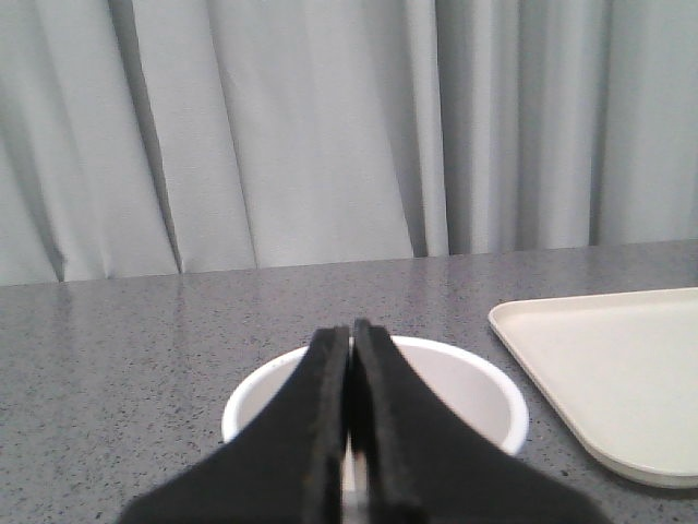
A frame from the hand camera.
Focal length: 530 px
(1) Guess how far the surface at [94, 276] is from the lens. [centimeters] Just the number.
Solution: 64.3
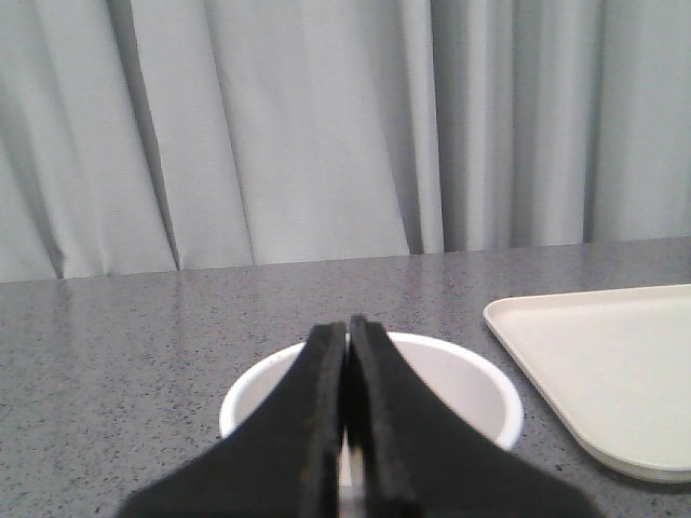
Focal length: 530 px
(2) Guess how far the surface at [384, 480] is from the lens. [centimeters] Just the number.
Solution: 6.1
